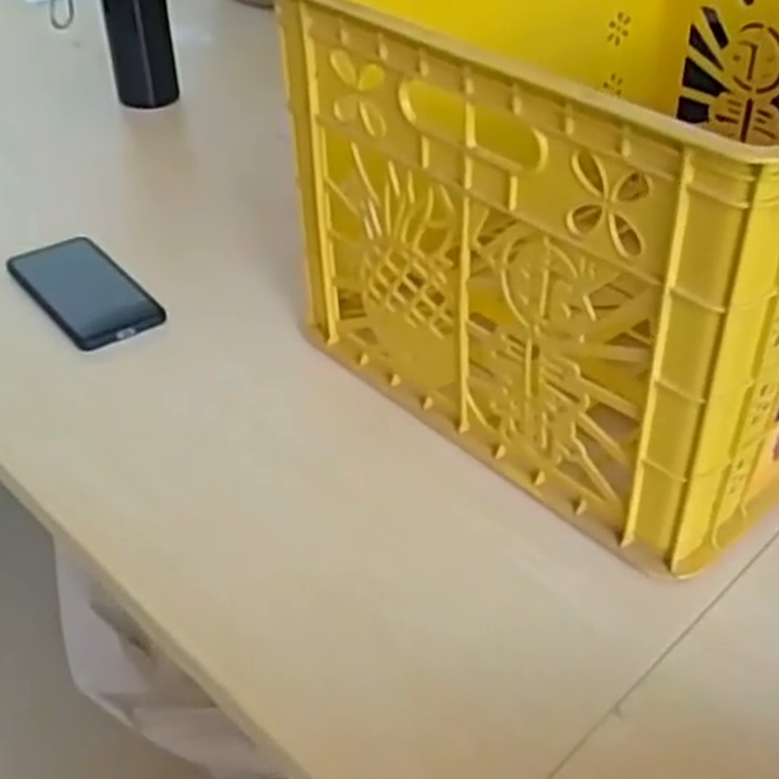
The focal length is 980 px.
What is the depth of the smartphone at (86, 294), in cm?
82.4
